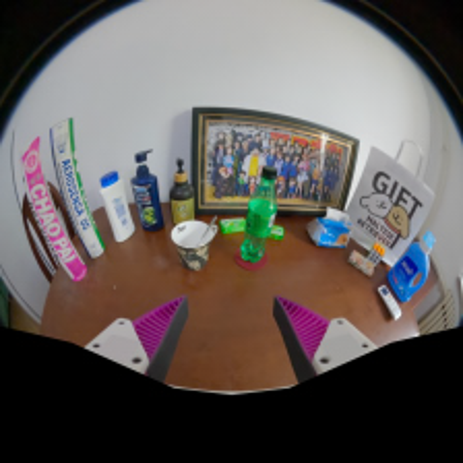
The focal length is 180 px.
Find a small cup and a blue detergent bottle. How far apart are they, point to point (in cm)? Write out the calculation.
Small cup: at (184, 234), depth ~ 43.4 cm
Blue detergent bottle: at (145, 189), depth ~ 43.0 cm
Gap in the image plane ~ 16.3 cm
Depth gap = 43.4 - 43.0 = 0.4 cm
Total distance = sqrt(gap in the image plane**2 + depth gap**2) = sqrt(16.3**2 + 0.4**2) = 16.3 cm
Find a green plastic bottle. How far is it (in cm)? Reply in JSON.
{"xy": [263, 205], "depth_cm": 35.4}
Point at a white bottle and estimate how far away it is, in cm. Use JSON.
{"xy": [112, 191], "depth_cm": 38.6}
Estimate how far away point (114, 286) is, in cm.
36.6
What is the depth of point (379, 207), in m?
0.462
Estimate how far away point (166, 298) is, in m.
0.368
